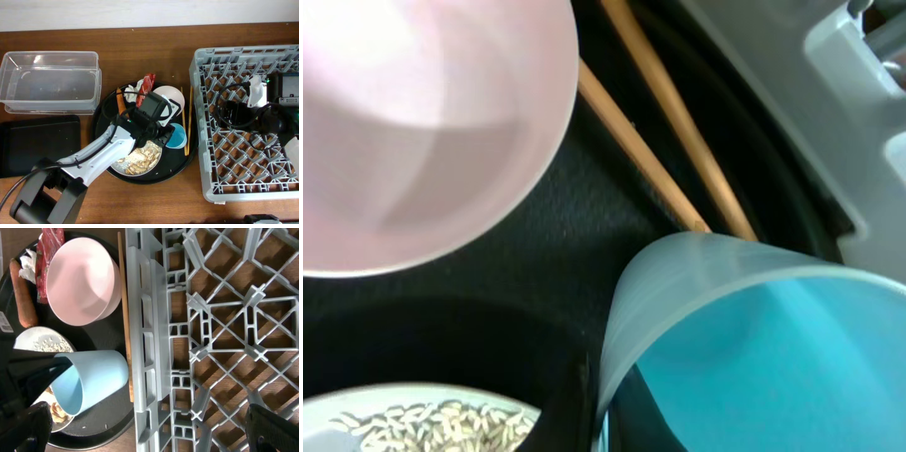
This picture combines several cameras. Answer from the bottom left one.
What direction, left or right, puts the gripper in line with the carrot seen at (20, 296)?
Left
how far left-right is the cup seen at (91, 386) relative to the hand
Left: 0.062 m
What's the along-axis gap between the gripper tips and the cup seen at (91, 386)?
Roughly 0.114 m
